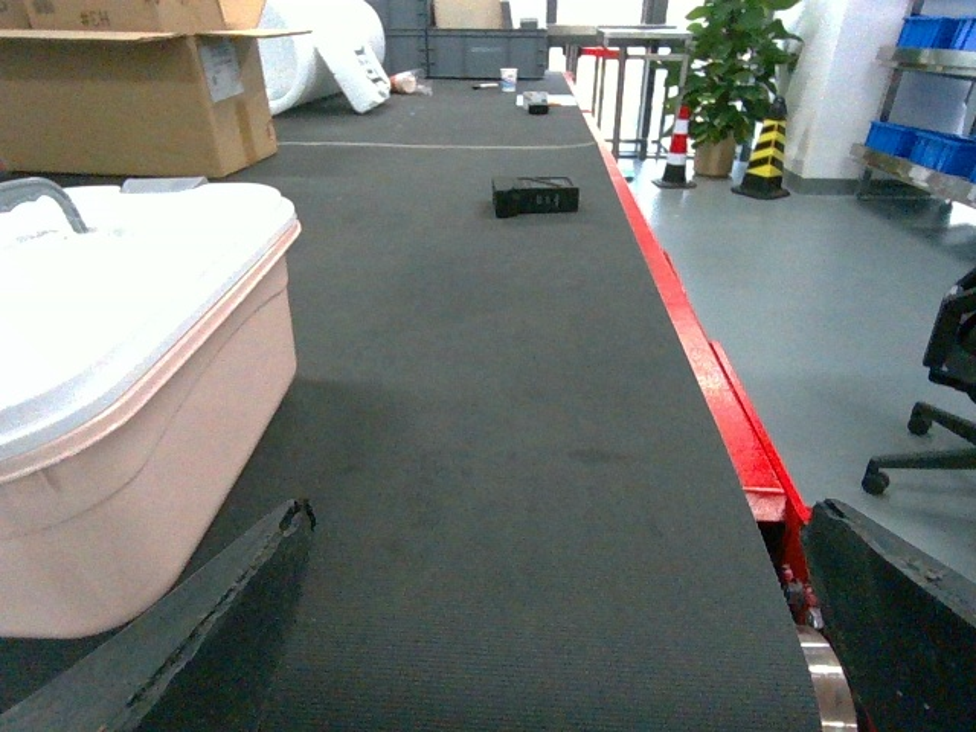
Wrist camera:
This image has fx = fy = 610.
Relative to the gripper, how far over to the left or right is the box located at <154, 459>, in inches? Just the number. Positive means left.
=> +7
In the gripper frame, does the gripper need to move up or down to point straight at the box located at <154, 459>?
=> down
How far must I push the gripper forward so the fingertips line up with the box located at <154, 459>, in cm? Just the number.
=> 16
